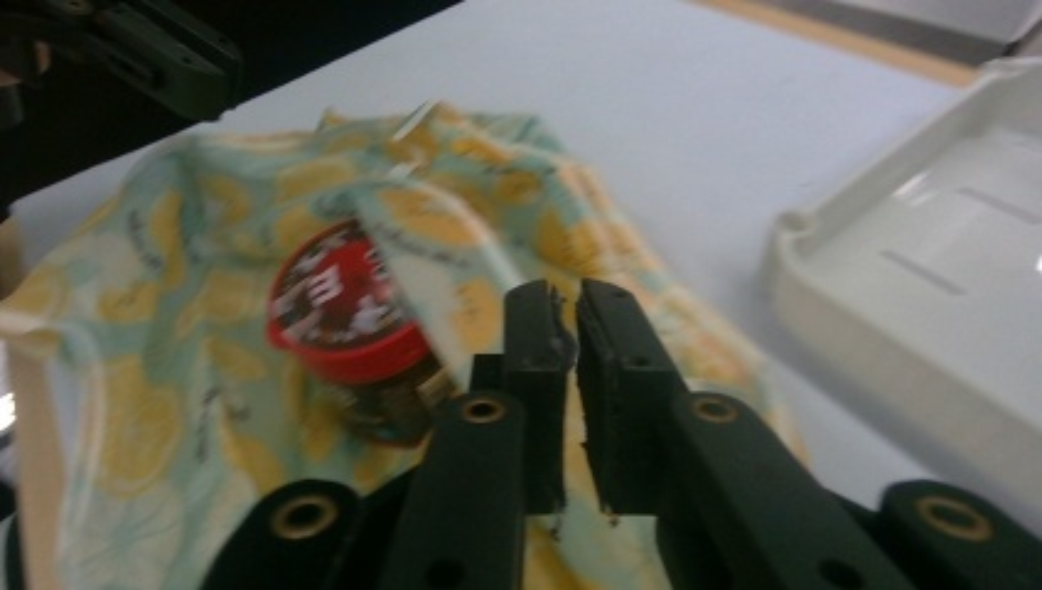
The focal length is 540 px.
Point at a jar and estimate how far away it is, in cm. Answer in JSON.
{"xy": [342, 323], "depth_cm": 17.3}
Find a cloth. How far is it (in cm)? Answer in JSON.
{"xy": [168, 345], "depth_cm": 24.2}
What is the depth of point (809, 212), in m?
0.223
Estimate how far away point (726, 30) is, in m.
0.395
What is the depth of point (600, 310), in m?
0.093
